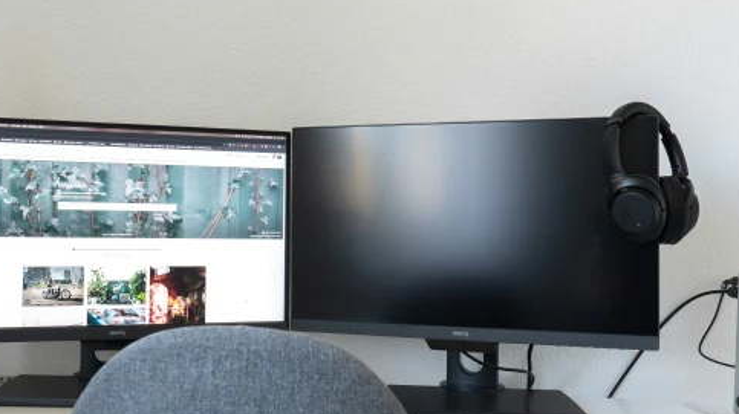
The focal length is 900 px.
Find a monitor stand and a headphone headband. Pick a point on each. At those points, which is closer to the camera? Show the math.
Monitor stand: at (482, 393), depth: about 142.2 cm
Headphone headband: at (647, 193), depth: about 122.5 cm
Depths: 122.5 < 142.2
Closer: headphone headband
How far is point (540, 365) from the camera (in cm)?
152.6
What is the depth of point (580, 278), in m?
1.340
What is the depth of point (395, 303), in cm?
140.1
